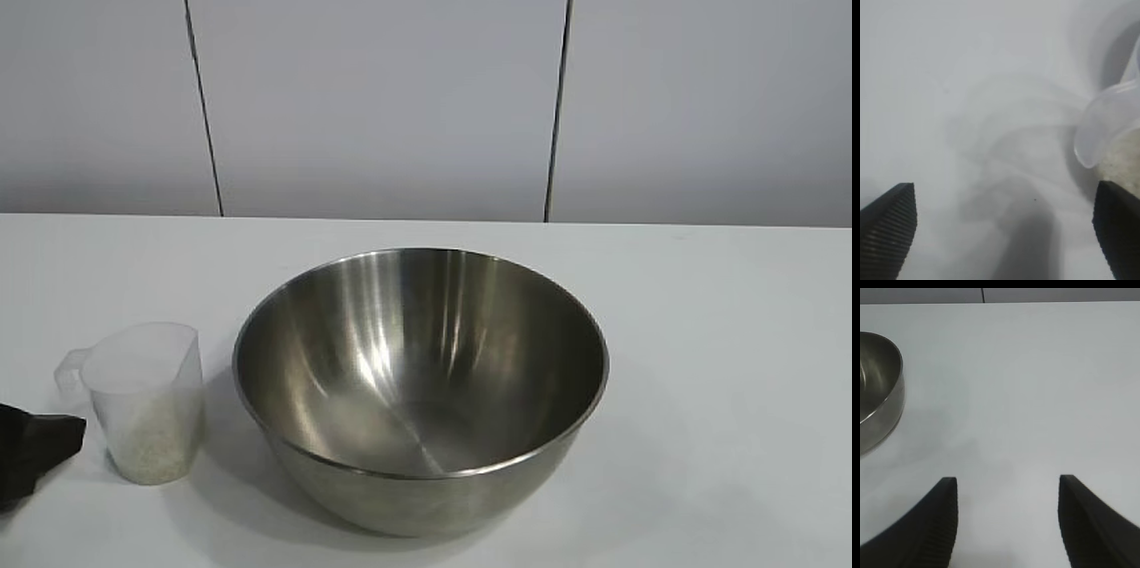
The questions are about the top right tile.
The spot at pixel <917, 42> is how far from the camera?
9.3 inches
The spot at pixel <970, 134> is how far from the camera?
7.5 inches
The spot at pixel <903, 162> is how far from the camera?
7.0 inches
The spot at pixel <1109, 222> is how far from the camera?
4.3 inches
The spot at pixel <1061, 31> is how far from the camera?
9.7 inches
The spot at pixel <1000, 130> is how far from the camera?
7.5 inches
